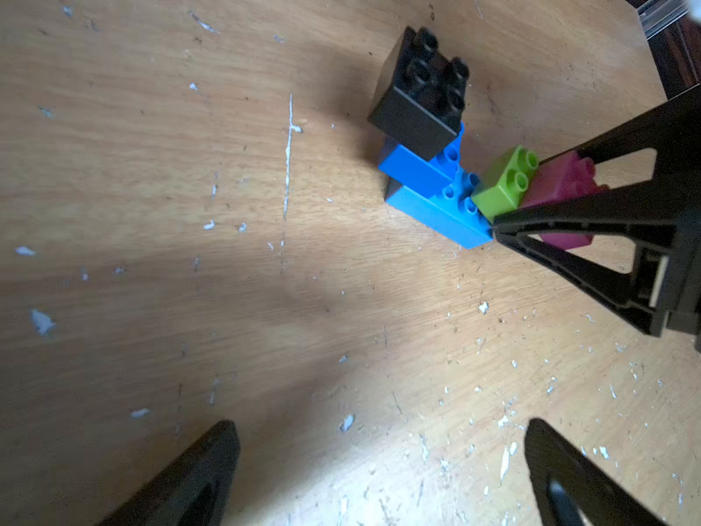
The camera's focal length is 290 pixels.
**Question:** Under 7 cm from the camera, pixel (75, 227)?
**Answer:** Nope

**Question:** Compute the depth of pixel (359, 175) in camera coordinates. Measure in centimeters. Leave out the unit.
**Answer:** 15.9

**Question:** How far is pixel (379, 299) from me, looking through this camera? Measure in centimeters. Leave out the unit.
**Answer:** 14.8

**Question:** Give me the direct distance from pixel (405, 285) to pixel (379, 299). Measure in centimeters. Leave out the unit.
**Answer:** 1.8

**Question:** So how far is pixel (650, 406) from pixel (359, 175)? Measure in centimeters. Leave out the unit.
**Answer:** 32.1

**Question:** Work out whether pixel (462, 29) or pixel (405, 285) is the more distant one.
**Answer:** pixel (462, 29)

